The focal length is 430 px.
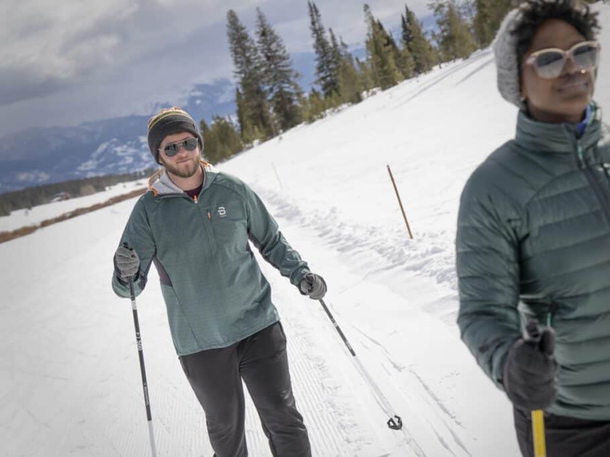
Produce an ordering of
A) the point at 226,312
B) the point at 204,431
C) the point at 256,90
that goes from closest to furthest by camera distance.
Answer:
the point at 226,312 → the point at 204,431 → the point at 256,90

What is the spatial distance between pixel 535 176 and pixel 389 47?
175 ft

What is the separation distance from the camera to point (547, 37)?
1.37 m

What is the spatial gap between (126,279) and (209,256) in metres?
0.63

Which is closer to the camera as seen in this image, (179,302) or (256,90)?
(179,302)

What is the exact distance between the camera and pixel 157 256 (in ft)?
9.07

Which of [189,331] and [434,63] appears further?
[434,63]

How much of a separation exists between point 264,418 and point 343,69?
47.4 metres

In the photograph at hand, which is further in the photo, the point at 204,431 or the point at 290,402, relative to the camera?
the point at 204,431

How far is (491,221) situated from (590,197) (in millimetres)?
305

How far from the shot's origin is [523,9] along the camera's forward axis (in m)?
1.37

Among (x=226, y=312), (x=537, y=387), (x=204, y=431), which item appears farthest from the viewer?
(x=204, y=431)

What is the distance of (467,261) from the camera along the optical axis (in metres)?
1.37

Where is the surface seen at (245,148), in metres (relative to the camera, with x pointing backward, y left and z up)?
(-61.10, 8.49, 11.45)

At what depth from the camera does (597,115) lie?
4.50 ft

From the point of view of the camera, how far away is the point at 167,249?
2720 millimetres

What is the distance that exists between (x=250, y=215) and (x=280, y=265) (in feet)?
1.47

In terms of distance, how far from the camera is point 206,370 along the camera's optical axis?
107 inches

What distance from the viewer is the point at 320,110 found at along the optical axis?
4728 cm

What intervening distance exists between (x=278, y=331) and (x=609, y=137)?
2193 mm

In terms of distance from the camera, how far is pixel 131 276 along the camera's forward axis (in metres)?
2.83

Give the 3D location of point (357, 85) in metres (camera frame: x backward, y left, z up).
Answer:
(-44.68, -5.55, 14.97)

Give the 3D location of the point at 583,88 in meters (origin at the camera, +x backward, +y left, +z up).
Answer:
(-1.34, -0.89, 0.45)
